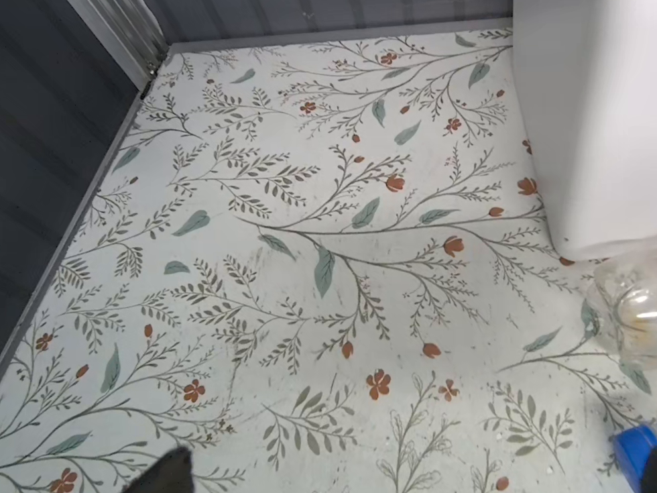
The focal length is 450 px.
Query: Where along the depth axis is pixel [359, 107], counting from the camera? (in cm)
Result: 41.9 cm.
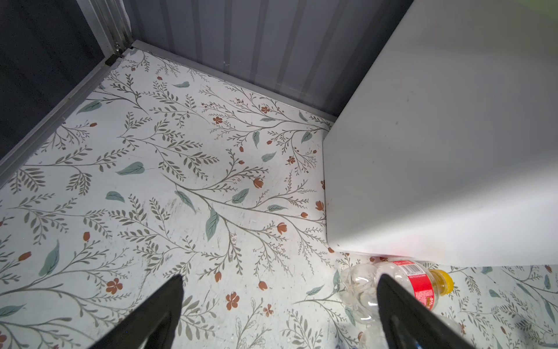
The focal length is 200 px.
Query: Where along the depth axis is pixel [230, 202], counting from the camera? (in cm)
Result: 28.4 cm.
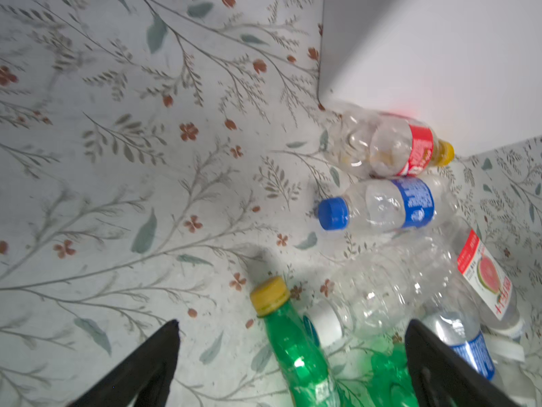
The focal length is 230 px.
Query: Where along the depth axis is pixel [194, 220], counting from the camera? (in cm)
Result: 20.8 cm.
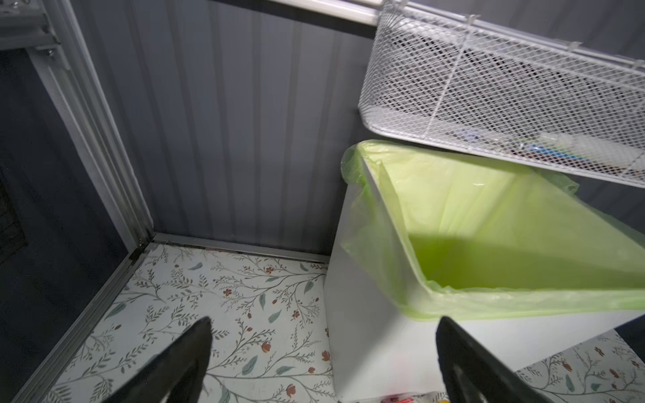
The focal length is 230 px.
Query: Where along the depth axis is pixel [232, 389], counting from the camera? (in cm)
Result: 34.5 cm.
